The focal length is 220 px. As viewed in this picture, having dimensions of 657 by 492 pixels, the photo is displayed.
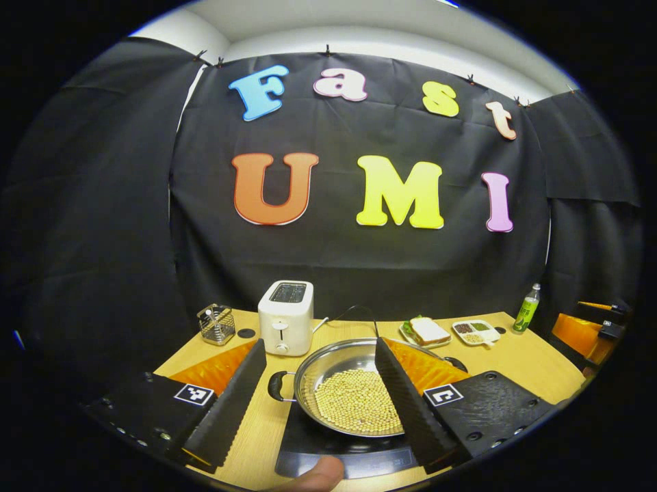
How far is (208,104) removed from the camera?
0.650m

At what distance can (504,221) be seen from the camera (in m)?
0.722

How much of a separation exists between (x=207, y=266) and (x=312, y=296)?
1.499 feet

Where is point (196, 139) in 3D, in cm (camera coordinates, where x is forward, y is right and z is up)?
(67.1, -53.7, 50.0)

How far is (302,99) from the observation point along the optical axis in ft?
2.278

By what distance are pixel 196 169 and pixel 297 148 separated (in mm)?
401

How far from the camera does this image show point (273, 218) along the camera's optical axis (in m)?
0.735

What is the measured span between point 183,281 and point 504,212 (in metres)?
1.360

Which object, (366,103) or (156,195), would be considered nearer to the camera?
(156,195)

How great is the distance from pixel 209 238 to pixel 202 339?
1.345 feet

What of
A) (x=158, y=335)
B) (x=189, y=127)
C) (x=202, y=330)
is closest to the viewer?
(x=202, y=330)

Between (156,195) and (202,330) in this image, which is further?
(156,195)

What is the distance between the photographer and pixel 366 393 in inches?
11.01

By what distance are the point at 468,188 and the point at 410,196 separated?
269mm

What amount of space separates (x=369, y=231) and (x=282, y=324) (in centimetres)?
47.1

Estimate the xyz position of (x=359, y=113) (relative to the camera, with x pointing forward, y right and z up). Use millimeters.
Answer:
(712, 124, 594)

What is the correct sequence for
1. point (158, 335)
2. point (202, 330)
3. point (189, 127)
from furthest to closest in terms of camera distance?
point (189, 127), point (158, 335), point (202, 330)

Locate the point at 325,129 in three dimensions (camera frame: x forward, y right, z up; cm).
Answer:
(71.7, -1.0, 49.9)

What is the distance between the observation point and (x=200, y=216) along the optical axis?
2.310 feet

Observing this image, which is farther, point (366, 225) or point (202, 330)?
point (366, 225)

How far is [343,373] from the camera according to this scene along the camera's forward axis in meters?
0.333

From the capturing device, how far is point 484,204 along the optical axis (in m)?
0.724

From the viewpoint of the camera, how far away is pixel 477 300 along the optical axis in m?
0.773
